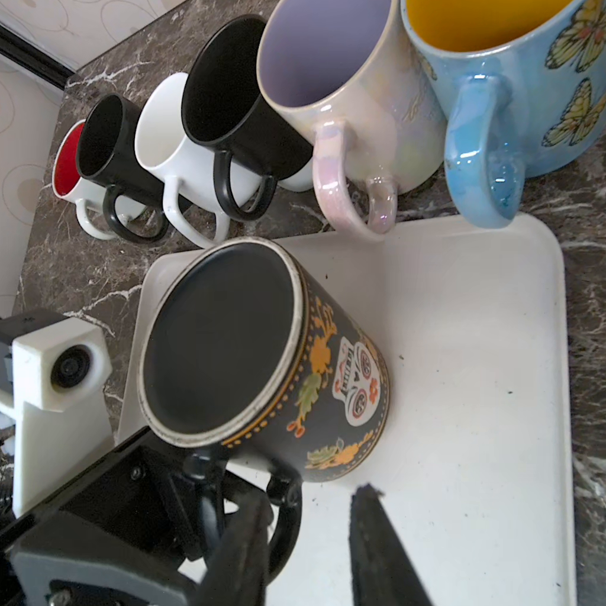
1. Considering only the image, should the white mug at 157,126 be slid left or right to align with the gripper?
right
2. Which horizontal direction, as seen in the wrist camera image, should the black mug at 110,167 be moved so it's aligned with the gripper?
right
